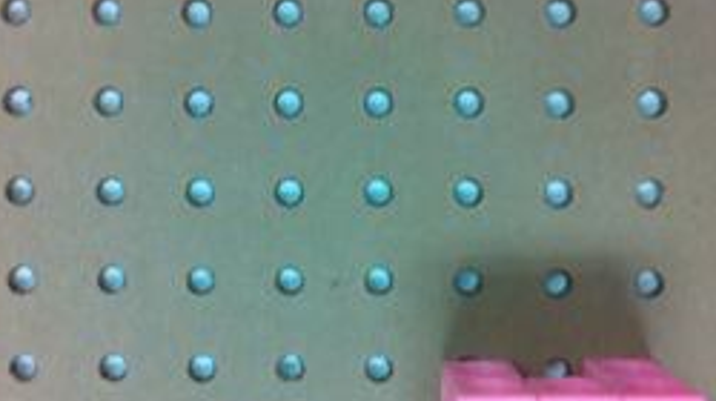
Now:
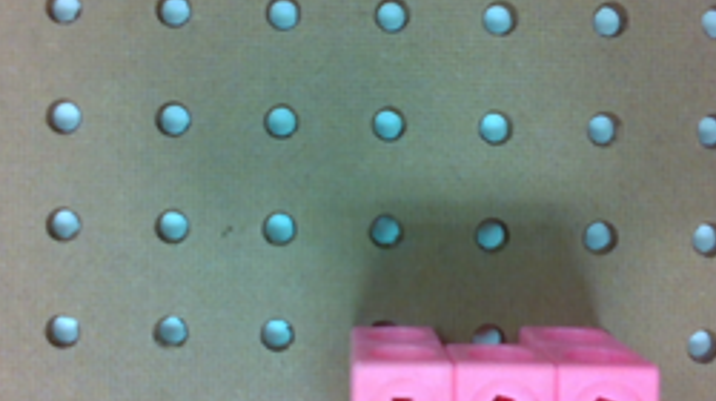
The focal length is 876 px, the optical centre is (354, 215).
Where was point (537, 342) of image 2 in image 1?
[600, 374]
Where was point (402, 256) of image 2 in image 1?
[482, 302]
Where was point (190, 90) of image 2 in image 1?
[302, 168]
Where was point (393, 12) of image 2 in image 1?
[470, 100]
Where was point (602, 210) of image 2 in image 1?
[651, 261]
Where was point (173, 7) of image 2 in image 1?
[286, 99]
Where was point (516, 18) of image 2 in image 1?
[573, 103]
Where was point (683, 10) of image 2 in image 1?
[713, 93]
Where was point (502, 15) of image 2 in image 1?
[561, 100]
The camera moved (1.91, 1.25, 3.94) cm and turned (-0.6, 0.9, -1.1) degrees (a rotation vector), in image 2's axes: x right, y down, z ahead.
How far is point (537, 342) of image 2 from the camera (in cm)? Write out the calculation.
Match in image 1: (600, 374)
Lens distortion: small
Corrected for the turn = (600, 374) rotated by (0.6, -0.9, 1.1) degrees = (582, 368)
Disparity in x = 582 - 537 = 45 px
Pixels from centre = 582 - 354 = 228 px
Depth = (focal length * move right - pixels from centre * move ahead) / disparity = (876 * 1.91 - 228 * 3.94) / 45 = (1673.16 - 898.32) / 45 = 774.84 / 45 = 17.2 cm
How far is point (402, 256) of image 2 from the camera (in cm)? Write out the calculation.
Match in image 1: (482, 302)
Lens distortion: small
Corrected for the turn = (482, 302) rotated by (0.6, -0.9, 1.1) degrees = (466, 295)
Disparity in x = 466 - 402 = 64 px
Pixels from centre = 466 - 354 = 112 px
Depth = (focal length * move right - pixels from centre * move ahead) / disparity = (876 * 1.91 - 112 * 3.94) / 64 = (1673.16 - 441.28) / 64 = 1231.88 / 64 = 19.2 cm
